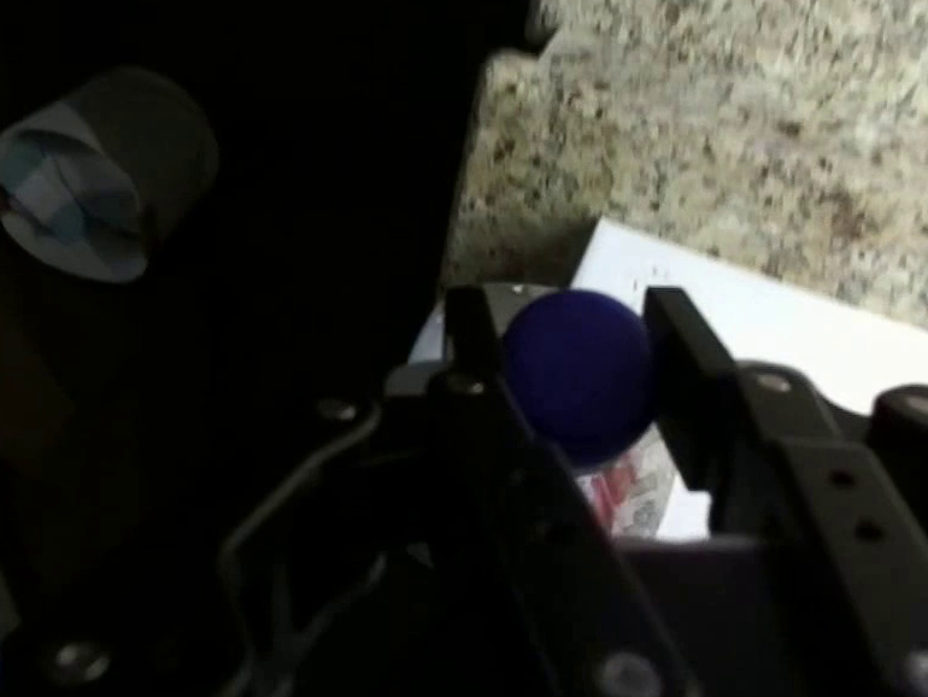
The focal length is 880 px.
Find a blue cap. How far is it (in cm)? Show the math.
Position in the image: (577, 339)
Edges: (546, 296), (623, 451)
Span in the image = √((623 − 546)² + (451 − 296)²) = 173 px
Real span ≈ 2.9 cm
Distance = focal length × real span ÷ span in the image = 880 × 2.9 ÷ 173 = 14.8 cm
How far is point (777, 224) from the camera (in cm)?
54.3
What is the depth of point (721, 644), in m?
0.084
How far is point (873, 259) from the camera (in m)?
0.532
